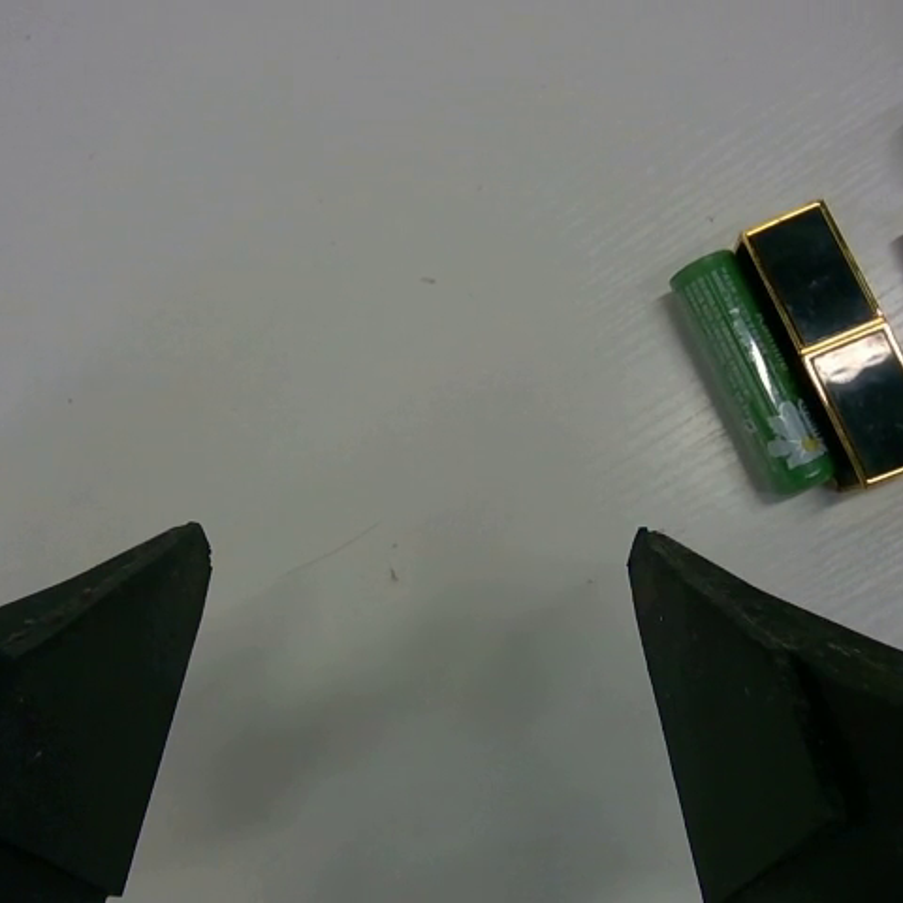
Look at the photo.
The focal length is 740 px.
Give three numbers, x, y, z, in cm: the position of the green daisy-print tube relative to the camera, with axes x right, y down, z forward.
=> (8.5, -0.6, 19.3)
